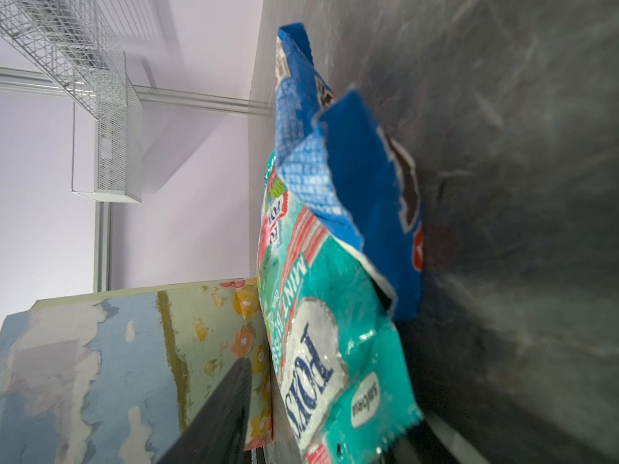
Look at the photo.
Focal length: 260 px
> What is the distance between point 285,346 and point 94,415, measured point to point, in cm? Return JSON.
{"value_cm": 20.7}
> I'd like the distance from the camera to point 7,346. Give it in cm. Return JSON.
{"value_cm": 20.7}
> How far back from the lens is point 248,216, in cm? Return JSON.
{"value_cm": 79.7}
